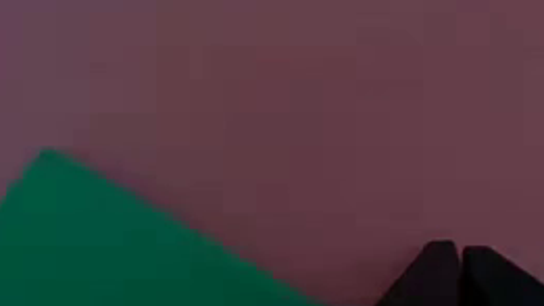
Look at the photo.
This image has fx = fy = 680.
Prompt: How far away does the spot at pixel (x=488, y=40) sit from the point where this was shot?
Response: 12.4 cm

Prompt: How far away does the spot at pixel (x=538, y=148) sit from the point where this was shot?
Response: 11.9 cm

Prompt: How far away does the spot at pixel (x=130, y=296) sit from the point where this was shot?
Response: 10.9 cm

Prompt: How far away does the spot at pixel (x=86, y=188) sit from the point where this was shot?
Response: 11.2 cm

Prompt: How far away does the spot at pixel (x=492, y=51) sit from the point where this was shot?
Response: 12.3 cm

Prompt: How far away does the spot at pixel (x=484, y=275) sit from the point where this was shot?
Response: 8.8 cm

